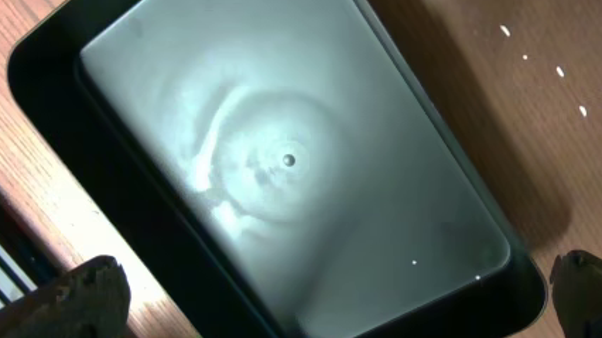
Query: Operator question: is the black tray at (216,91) on the right of the gripper? True or false?
Result: false
Query: I want to know how far the black tray is from the camera. In inches, please. Number only.
Result: 10.6
